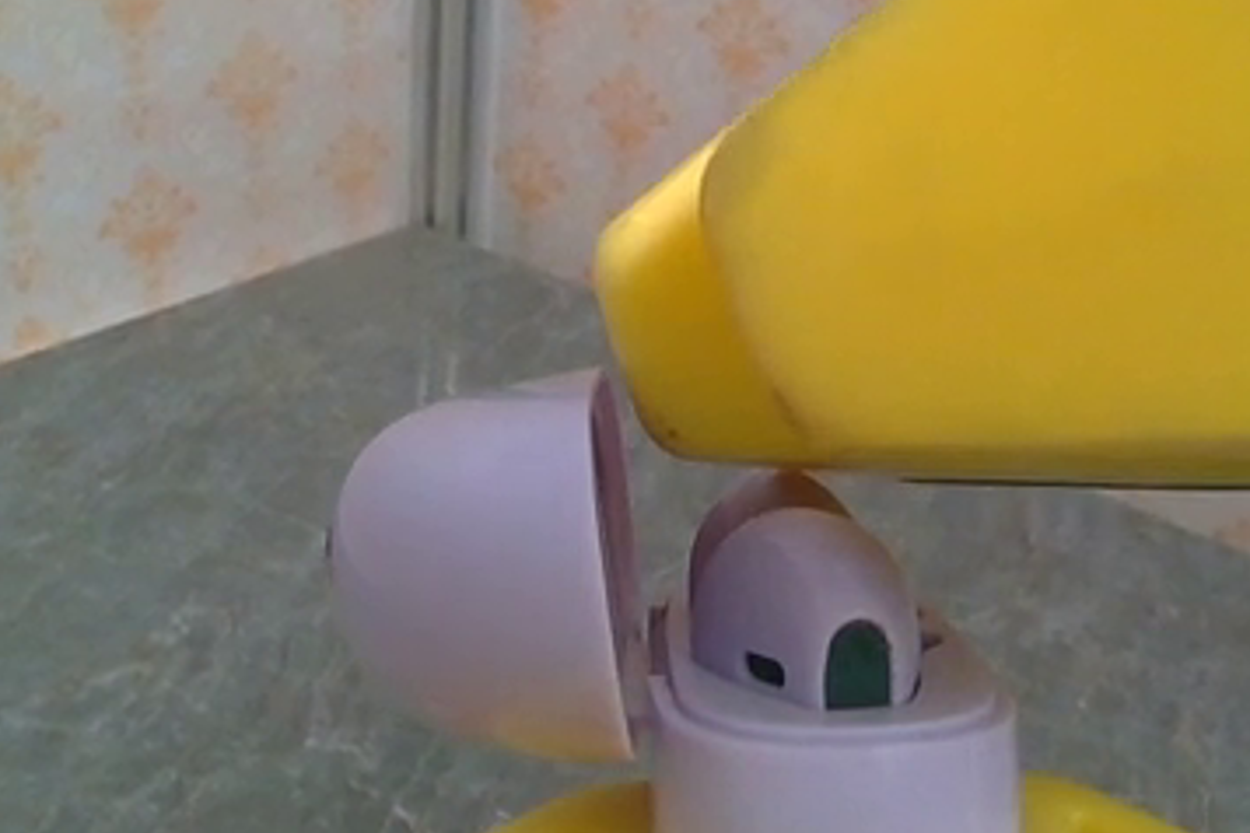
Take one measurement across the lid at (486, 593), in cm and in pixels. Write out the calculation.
True span ≈ 1.9 cm
Opposite edges: (464, 401), (505, 745)
Span in the image = √((505 - 464)² + (745 - 401)²) = 346 px
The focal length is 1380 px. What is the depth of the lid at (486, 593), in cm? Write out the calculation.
Depth = focal length · true span / span in the image = 1380 · 1.9 / 346 = 7.6 cm
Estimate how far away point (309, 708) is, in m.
0.472
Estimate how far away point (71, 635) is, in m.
0.487
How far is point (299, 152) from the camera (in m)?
0.800
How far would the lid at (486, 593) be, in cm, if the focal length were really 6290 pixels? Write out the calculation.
Depth = focal length · true span / span in the image = 6290 · 1.9 / 346 = 34.5 cm
